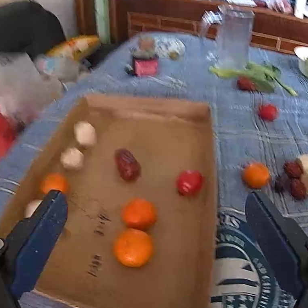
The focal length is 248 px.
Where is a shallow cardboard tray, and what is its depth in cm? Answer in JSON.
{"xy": [201, 256], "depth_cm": 21.0}
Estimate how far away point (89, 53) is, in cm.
117.5
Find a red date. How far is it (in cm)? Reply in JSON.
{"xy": [127, 164], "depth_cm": 28.4}
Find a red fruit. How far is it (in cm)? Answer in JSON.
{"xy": [189, 182], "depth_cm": 26.4}
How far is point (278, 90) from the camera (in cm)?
49.1
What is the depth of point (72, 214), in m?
0.248
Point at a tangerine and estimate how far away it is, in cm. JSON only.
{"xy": [256, 175], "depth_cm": 27.4}
